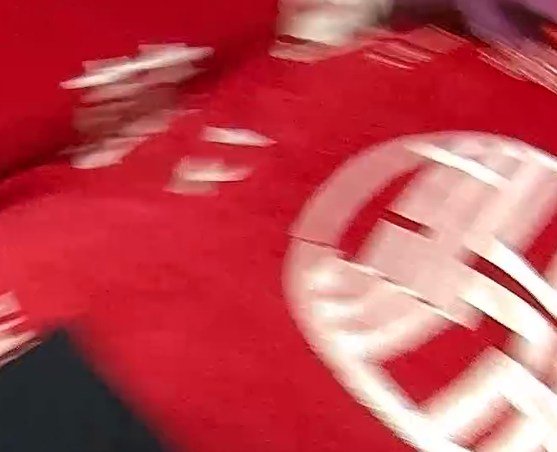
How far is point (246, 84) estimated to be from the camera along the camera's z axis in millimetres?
582

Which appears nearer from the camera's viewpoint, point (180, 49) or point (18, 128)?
point (18, 128)

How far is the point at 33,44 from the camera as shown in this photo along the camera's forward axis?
0.46 metres

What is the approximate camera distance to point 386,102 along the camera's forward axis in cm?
50.2

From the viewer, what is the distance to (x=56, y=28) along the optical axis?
478 millimetres

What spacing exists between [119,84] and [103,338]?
344 millimetres

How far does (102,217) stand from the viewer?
1.327 feet

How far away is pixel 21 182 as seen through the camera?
1.542 ft

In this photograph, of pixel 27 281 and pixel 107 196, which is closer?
pixel 27 281

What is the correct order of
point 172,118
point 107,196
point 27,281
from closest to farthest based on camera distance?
point 27,281 → point 107,196 → point 172,118

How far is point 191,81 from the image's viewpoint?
59.9cm

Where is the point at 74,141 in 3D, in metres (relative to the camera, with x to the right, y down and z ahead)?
(-0.209, -0.096, 0.513)

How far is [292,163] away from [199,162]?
0.09 meters

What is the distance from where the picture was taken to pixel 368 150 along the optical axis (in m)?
0.43

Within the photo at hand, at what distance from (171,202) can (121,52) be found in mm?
228

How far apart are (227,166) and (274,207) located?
0.08 metres

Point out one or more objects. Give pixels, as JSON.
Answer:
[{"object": "white circular emblem", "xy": [473, 317]}]

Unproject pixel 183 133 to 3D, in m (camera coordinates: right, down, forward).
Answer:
(-0.093, -0.097, 0.521)
